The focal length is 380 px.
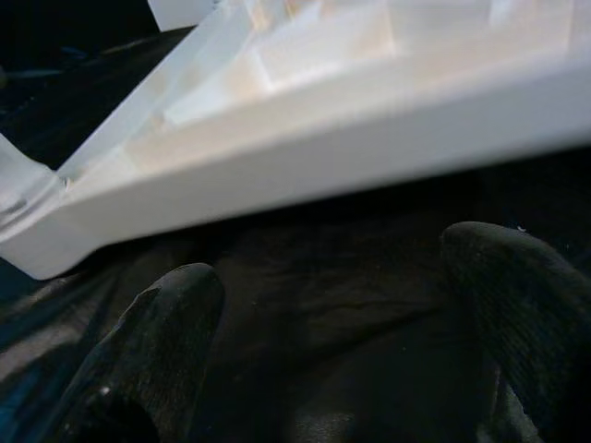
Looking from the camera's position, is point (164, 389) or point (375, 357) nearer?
point (164, 389)

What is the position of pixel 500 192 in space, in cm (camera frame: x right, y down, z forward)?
(8.7, -1.0, 15.8)

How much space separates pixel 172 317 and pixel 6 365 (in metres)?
0.14

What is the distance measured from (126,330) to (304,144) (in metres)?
0.09

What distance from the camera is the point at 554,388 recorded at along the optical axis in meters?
0.06

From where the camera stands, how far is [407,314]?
127mm

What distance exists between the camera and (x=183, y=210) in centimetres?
16.2

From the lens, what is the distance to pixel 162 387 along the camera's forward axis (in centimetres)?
6.5

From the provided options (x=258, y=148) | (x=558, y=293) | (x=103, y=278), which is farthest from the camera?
(x=103, y=278)

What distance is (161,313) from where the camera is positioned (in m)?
0.07

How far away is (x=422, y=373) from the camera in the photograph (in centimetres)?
11.2

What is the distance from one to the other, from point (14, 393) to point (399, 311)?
0.498 feet

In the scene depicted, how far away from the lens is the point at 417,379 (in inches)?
4.36

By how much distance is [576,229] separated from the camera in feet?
0.45

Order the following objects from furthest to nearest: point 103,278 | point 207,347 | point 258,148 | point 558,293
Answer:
point 103,278 → point 258,148 → point 207,347 → point 558,293

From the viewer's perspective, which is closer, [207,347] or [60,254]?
[207,347]

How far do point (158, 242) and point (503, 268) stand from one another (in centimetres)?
15.7

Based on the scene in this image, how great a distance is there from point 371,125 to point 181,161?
74 millimetres

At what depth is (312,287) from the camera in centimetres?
14.7

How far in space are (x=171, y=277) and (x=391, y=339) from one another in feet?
0.25

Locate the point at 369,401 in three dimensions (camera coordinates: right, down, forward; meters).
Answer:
(0.022, 0.055, 0.110)

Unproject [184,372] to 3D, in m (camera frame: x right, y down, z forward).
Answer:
(-0.022, 0.031, 0.073)
